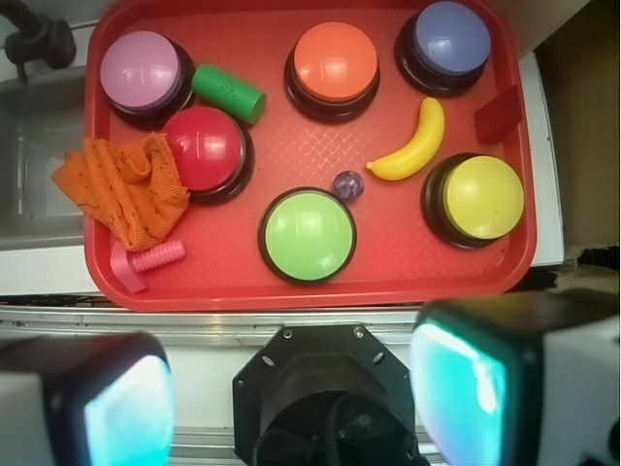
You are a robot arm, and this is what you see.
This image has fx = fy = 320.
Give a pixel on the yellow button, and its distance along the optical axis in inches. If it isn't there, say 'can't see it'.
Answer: (482,197), 10.3 inches
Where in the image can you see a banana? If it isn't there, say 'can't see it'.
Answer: (412,145)
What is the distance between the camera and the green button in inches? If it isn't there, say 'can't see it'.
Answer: 10.3 inches.
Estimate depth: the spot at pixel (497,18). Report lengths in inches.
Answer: 11.6 inches.
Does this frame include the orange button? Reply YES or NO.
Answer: YES.
